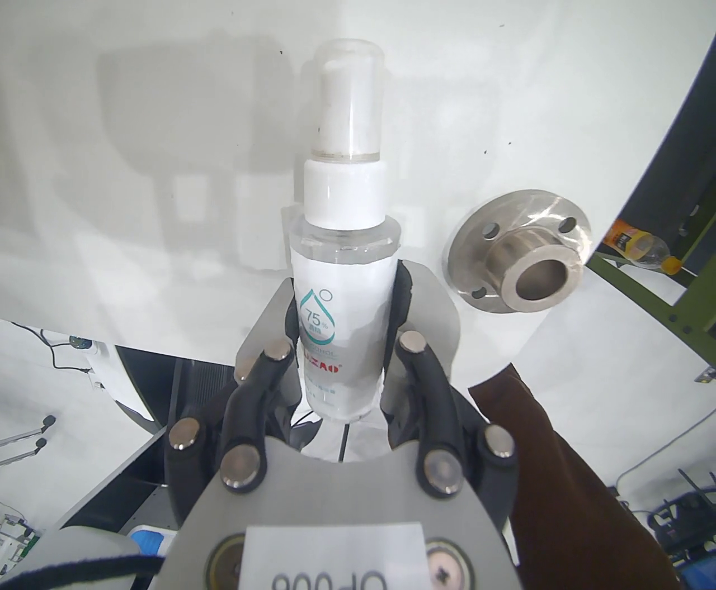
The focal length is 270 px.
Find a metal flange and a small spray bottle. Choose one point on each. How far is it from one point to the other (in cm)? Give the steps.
Metal flange: at (519, 259), depth: about 9.2 cm
Small spray bottle: at (344, 223), depth: about 8.6 cm
Gap across the image: about 6.2 cm
Depth gap = 9.2 - 8.6 = 0.6 cm
Total distance = sqrt(gap across the image^2 + depth gap^2) = sqrt(6.2^2 + 0.6^2) = 6.2 cm
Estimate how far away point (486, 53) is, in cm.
7.8
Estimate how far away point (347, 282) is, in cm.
9.1
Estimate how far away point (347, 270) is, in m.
0.088
